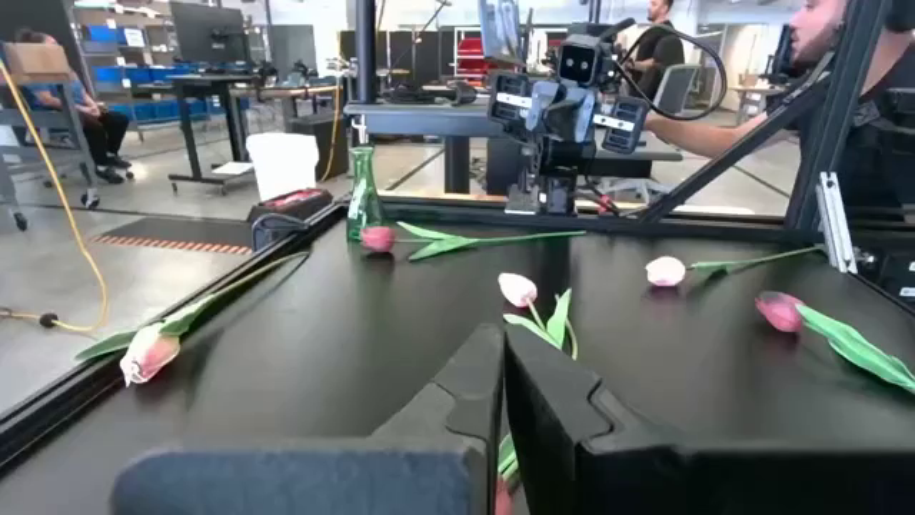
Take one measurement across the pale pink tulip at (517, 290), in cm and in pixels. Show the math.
Actual size ≈ 3.8 cm
Edge pixels: (501, 290), (536, 290)
Size in pixels = 536 - 501 = 35 px
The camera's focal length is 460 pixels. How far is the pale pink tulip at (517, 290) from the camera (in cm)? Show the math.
Depth = focal length * actual size / size in pixels = 460 * 3.8 / 35 = 49.9 cm
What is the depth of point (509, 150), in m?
1.127
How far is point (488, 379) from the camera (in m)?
0.075
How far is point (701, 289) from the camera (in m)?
0.540
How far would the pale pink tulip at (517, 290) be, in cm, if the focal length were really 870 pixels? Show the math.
Depth = focal length * actual size / size in pixels = 870 * 3.8 / 35 = 94.5 cm
